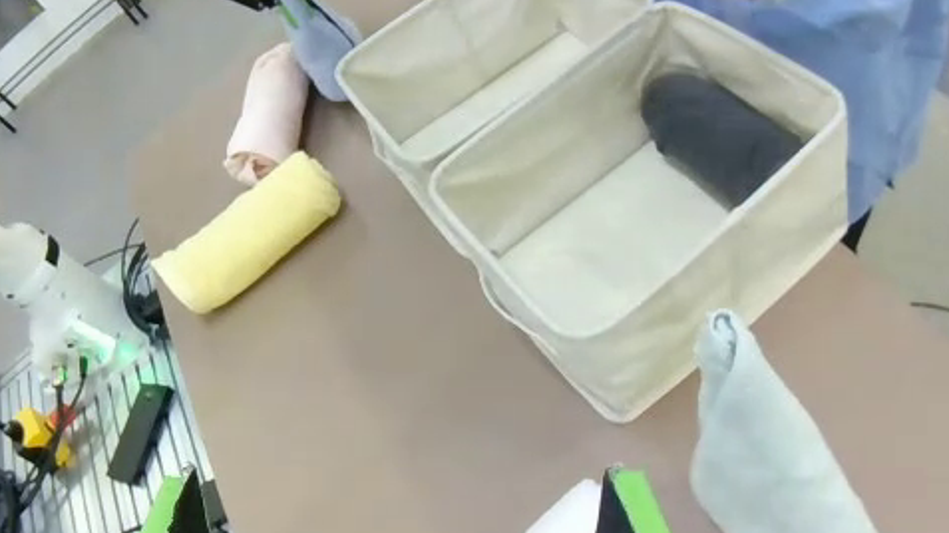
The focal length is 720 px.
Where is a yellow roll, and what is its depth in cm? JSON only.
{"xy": [215, 265], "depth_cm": 77.9}
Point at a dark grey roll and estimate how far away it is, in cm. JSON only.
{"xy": [707, 132], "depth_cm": 56.1}
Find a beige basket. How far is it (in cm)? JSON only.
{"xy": [599, 251], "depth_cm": 63.5}
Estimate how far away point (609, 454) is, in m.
0.538
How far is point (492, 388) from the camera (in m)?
0.616
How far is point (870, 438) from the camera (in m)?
0.443
